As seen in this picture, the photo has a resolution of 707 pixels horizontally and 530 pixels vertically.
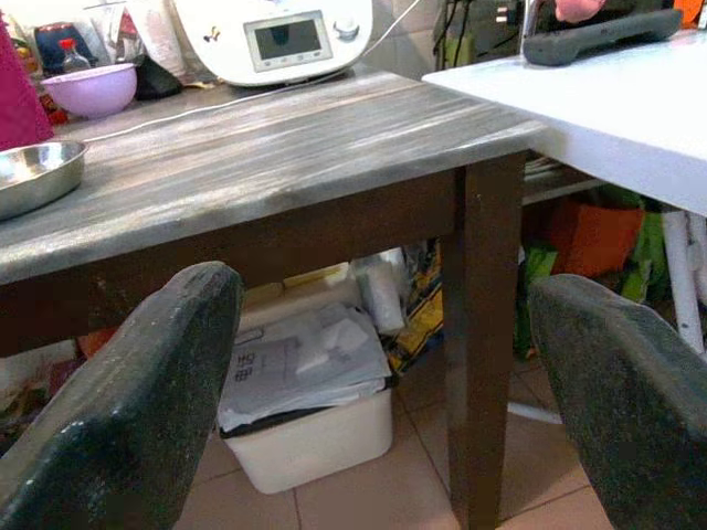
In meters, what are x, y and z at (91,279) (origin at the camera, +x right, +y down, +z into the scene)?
(-0.208, 0.018, 0.355)

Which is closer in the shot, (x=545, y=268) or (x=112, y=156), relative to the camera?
(x=112, y=156)

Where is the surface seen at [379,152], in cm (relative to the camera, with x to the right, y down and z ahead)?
(2.1, -8.6, 37.2)

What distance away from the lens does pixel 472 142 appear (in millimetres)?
362

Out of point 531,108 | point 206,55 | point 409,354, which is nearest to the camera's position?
point 531,108

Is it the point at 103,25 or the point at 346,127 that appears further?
the point at 103,25

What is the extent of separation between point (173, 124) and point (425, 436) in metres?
0.767

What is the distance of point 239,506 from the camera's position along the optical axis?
0.878 metres

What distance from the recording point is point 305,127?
1.571 feet

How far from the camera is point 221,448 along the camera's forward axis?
0.993m

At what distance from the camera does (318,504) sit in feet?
2.822

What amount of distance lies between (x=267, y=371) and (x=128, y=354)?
30.68 inches

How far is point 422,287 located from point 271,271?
528 millimetres

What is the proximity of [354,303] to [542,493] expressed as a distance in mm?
498

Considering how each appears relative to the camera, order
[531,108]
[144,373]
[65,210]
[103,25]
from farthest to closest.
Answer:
[103,25], [531,108], [65,210], [144,373]

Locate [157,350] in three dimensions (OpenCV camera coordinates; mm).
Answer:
(-28, 14, 65)

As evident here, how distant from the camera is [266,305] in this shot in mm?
933

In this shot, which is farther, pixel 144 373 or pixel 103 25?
pixel 103 25

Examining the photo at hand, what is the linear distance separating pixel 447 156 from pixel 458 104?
0.136m

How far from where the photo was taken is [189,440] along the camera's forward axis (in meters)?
0.074

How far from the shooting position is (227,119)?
1.880 ft

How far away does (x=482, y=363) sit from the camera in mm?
543

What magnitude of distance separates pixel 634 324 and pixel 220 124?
1.834 ft
